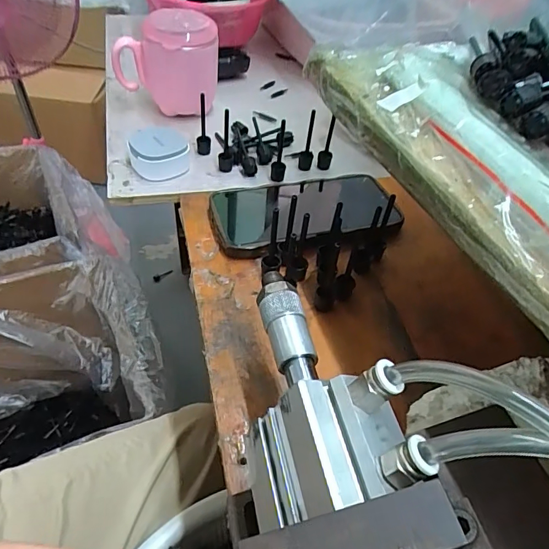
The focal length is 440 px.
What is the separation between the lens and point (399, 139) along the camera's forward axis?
0.23 m

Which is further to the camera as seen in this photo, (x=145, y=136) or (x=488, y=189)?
(x=145, y=136)

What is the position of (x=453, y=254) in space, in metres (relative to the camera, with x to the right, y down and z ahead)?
(0.158, -0.018, 0.385)

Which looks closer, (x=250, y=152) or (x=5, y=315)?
(x=250, y=152)

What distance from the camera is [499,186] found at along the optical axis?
0.627 feet

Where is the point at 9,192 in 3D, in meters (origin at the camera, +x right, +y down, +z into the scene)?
(-0.564, -0.174, 0.932)

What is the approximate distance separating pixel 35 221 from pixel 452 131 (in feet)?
3.21

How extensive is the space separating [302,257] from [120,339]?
37.0 cm

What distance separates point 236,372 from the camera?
29.1cm

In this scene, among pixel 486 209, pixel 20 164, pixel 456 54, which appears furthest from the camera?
pixel 20 164

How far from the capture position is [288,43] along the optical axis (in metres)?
0.73

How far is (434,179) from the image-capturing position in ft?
0.68

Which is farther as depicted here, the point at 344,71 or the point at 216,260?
the point at 216,260

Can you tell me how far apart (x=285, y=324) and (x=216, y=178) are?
0.820 feet

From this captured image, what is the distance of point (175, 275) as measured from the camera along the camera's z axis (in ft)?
4.21

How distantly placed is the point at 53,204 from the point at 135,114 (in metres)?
0.40

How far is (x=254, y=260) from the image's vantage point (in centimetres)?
36.0

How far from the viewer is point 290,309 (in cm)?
23.7

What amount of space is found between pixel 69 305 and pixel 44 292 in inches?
1.69

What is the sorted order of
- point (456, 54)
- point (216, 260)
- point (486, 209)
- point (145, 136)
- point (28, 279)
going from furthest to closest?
point (28, 279) → point (145, 136) → point (216, 260) → point (456, 54) → point (486, 209)

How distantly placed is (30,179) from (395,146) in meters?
0.91

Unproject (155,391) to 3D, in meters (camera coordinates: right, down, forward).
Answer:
(-0.149, 0.147, 0.549)

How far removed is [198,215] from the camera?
39.2 centimetres
